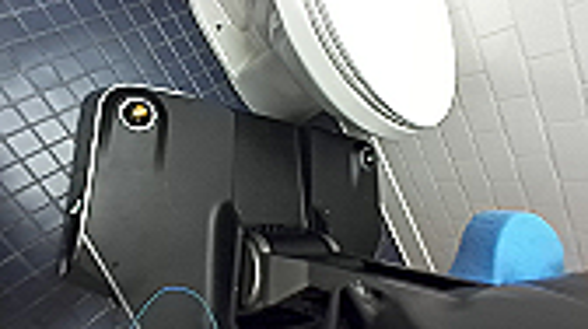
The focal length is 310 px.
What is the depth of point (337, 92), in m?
0.586
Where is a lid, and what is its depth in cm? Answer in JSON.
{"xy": [383, 36], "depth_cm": 55.9}
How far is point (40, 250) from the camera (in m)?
0.649
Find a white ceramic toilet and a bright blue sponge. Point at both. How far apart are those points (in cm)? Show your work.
White ceramic toilet: pixel (351, 57), depth ≈ 52.1 cm
Bright blue sponge: pixel (512, 250), depth ≈ 42.1 cm
Difference in the image plane ≈ 35.7 cm
Depth difference = 52.1 - 42.1 = 10.0 cm
Straight-line distance = sqrt(difference in the image plane^2 + depth difference^2) = sqrt(35.7^2 + 10.0^2) = 37.1 cm
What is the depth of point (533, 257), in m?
0.435
